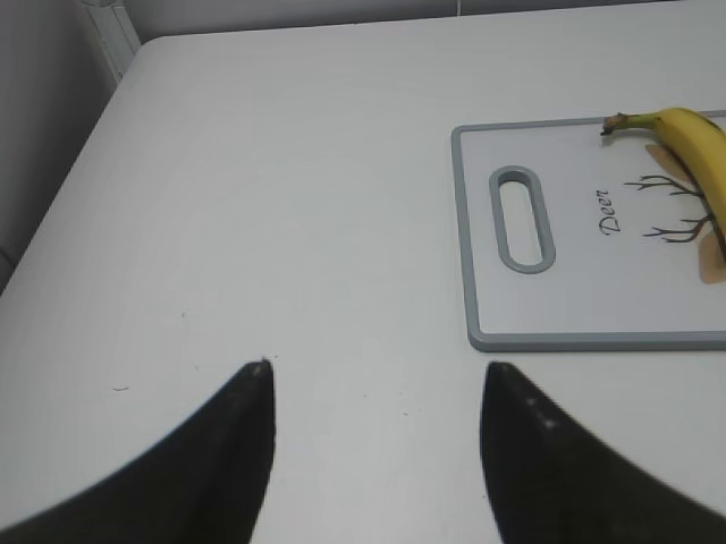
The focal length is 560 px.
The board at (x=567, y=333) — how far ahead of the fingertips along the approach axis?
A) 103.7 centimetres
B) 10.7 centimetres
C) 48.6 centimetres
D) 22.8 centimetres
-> D
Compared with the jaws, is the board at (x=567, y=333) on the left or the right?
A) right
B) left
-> A
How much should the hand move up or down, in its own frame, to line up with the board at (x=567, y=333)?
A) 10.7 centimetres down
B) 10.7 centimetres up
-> A
